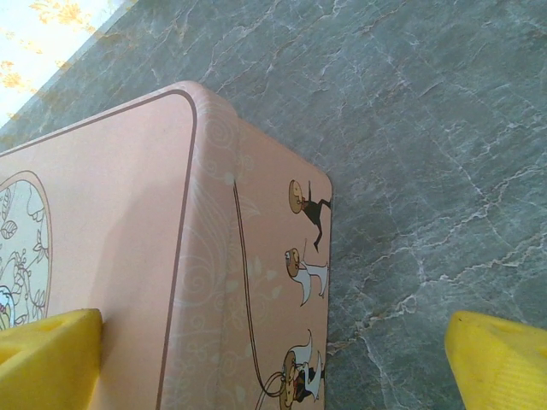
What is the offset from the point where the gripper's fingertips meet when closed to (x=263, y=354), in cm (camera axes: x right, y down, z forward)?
(-0.5, 1.4, 1.4)

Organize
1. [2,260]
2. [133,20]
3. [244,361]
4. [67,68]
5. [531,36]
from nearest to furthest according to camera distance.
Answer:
[244,361]
[531,36]
[2,260]
[133,20]
[67,68]

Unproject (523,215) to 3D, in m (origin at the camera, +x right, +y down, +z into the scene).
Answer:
(0.085, 0.005, 0.115)

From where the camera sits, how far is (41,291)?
121 millimetres

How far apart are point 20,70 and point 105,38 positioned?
0.503 ft

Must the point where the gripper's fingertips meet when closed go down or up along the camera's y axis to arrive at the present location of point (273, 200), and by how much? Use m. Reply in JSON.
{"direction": "up", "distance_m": 0.036}

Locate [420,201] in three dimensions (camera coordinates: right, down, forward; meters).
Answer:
(0.058, 0.000, 0.135)

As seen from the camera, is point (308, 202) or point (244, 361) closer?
point (244, 361)

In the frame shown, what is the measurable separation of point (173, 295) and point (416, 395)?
0.098 meters

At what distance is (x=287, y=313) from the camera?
12.0 centimetres

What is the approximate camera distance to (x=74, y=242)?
11.4cm

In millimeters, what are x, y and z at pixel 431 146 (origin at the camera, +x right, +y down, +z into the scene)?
(64, -23, 137)

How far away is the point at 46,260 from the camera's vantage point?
0.123 m

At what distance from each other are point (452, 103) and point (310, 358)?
117 millimetres

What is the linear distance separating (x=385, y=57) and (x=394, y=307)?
0.114 metres

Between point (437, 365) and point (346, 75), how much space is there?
5.27 inches

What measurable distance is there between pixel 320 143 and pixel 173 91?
8.6 centimetres

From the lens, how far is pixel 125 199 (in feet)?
0.333

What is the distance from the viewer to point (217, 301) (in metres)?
0.089

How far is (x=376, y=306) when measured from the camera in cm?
13.5

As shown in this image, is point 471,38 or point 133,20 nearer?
point 471,38

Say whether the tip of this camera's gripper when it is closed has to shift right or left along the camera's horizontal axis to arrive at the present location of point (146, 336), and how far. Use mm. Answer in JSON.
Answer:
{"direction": "left", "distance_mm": 33}

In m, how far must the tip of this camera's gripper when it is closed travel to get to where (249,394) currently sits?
0.025

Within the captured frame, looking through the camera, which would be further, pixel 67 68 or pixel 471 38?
pixel 67 68

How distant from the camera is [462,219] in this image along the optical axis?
125 millimetres

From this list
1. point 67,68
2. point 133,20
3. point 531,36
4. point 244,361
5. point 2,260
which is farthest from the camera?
point 67,68

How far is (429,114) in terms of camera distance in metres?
0.141
